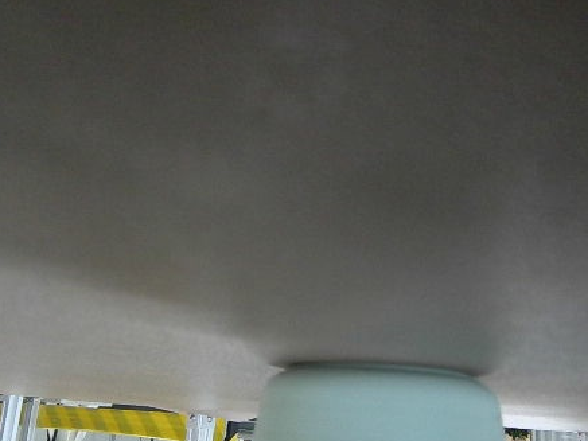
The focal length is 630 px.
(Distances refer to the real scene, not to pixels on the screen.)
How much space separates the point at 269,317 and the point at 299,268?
2.9cm

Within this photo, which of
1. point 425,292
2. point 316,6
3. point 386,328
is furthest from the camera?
point 386,328

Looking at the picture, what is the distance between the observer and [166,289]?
75mm

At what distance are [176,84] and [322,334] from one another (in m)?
0.069

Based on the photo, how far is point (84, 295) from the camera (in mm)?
83

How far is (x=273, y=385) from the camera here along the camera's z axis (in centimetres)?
11.5

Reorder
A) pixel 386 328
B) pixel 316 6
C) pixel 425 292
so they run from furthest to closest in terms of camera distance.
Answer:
pixel 386 328, pixel 425 292, pixel 316 6

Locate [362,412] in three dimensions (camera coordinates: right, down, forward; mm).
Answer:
(11, 31, 100)

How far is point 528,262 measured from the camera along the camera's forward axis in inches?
2.06

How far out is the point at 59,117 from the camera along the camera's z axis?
0.035 meters

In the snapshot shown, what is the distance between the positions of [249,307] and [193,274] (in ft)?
0.054

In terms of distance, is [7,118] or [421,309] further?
[421,309]

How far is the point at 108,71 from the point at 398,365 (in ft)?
0.299

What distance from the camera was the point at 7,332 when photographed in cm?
13.0

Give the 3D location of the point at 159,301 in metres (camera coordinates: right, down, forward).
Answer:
(-0.018, 0.011, 0.083)

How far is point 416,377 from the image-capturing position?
10.7cm

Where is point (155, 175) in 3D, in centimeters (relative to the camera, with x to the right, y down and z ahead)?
(-0.9, -0.3, 4.1)

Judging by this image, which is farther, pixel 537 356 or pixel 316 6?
pixel 537 356

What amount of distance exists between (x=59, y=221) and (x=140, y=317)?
0.158 feet

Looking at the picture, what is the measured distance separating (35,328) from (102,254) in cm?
6.9

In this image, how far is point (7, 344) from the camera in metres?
0.156

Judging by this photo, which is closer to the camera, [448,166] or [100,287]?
[448,166]

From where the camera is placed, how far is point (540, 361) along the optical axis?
10.7 centimetres
